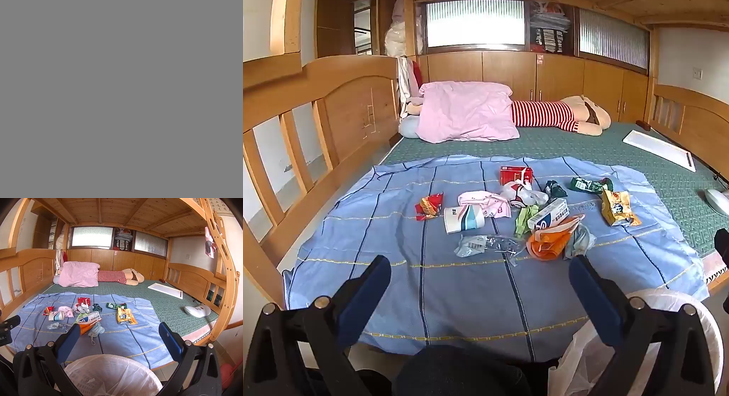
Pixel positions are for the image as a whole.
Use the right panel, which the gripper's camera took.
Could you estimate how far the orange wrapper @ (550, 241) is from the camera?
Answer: 0.391 m
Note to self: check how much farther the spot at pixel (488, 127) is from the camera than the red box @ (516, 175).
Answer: 0.348 m
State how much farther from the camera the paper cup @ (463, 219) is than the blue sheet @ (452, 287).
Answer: 0.103 m
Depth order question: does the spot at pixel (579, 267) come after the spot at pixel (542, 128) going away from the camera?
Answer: nope
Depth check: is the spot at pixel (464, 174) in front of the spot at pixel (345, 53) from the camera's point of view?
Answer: yep
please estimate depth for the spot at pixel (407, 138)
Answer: 1.090 m
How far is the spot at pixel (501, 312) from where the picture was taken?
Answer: 0.327 m
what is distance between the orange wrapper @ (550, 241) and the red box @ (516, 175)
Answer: 0.285 m
